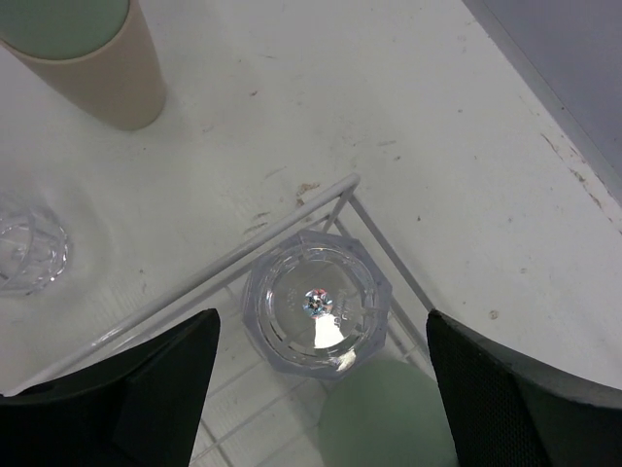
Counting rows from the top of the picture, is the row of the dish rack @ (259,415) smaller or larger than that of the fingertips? larger
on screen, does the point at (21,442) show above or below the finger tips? below
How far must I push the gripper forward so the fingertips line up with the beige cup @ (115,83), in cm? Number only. 15.2
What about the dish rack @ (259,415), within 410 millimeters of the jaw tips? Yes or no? yes
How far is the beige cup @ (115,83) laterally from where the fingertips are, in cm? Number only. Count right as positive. -13.0
